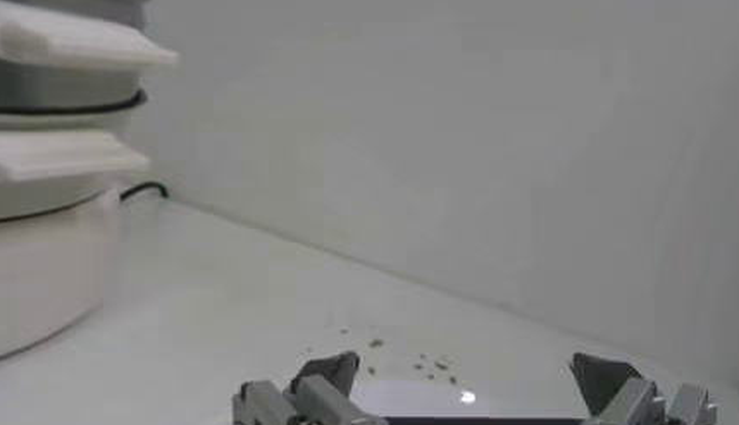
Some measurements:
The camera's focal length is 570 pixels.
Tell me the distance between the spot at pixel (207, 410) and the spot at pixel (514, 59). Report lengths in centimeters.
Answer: 38.6 cm
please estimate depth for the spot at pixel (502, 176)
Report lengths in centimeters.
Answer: 53.9 cm
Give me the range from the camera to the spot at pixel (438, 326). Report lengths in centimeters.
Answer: 50.5 cm
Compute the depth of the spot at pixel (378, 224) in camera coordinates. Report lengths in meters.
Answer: 0.597 m
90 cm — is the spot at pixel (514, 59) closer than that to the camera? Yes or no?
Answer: yes
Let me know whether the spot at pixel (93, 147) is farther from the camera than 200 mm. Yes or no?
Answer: yes
